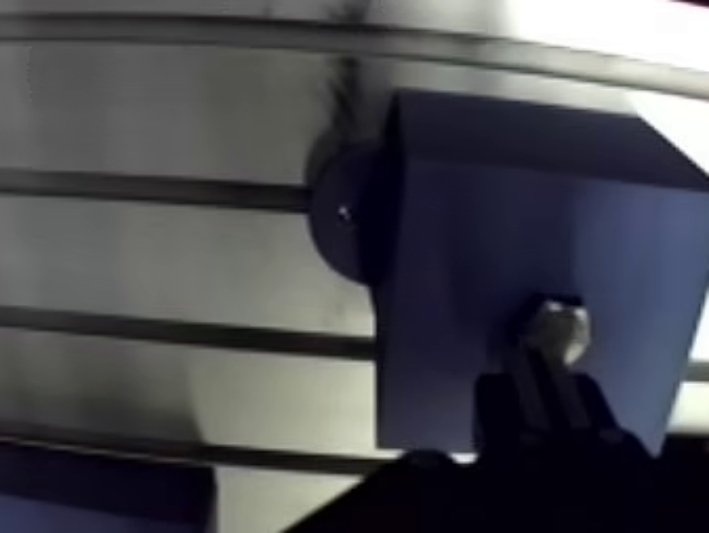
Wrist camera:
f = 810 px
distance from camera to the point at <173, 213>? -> Depth: 247 millimetres.
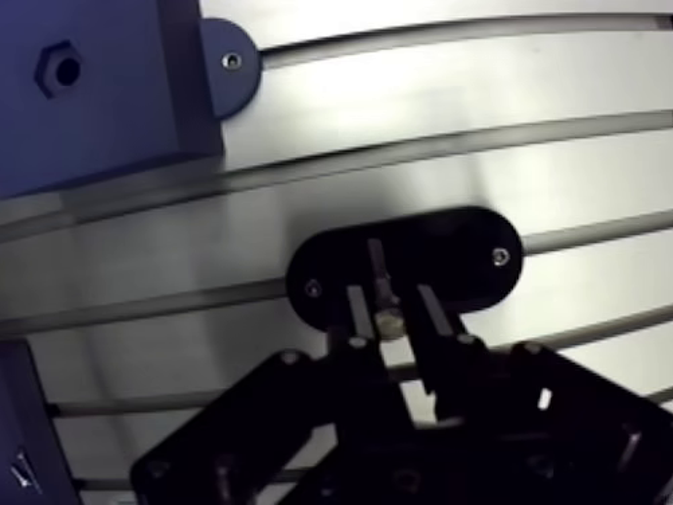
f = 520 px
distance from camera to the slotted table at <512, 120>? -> Depth: 214 millimetres.
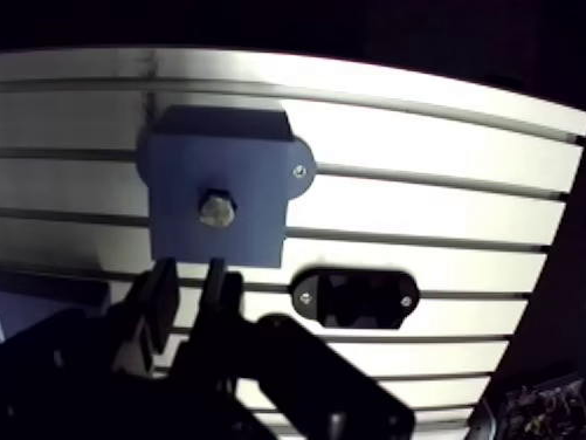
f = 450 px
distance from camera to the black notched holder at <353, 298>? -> Depth: 330 millimetres.
